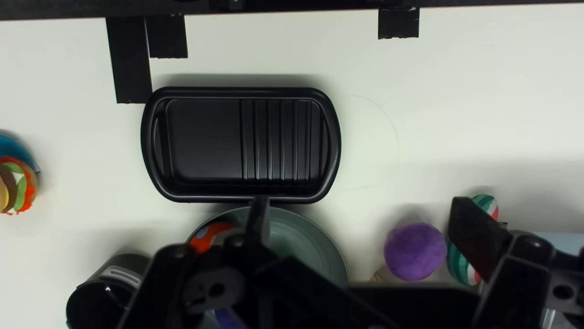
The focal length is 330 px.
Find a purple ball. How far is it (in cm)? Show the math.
Pixel: (414, 249)
Edges: (385, 261), (445, 242)
Apparent size = sqrt((445 - 385)**2 + (261 - 242)**2) = 63 px
Actual size ~ 8.0 cm
Depth = focal length * actual size / apparent size = 330 * 8.0 / 63 = 41.9 cm
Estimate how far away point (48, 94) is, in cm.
45.6
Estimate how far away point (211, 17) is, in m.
0.421
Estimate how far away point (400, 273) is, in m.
0.437
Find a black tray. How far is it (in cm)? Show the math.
Pixel: (240, 143)
Edges: (141, 144), (339, 146)
Apparent size = sqrt((339 - 141)**2 + (146 - 144)**2) = 198 px
Actual size ~ 25.5 cm
Depth = focal length * actual size / apparent size = 330 * 25.5 / 198 = 42.5 cm
